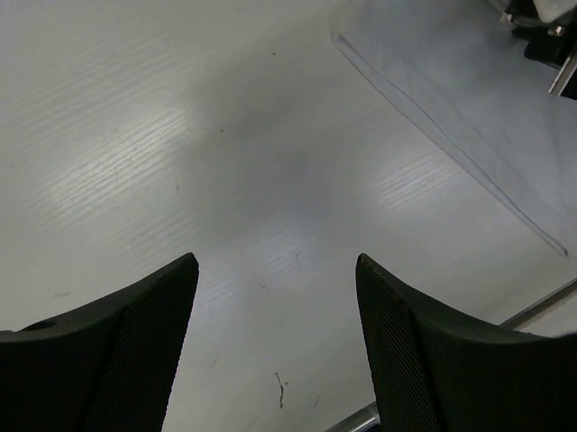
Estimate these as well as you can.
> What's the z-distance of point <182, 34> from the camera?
224 mm or so.
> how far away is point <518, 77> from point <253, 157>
Around 219 mm, point to point.
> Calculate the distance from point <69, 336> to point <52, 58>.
Around 217 mm.
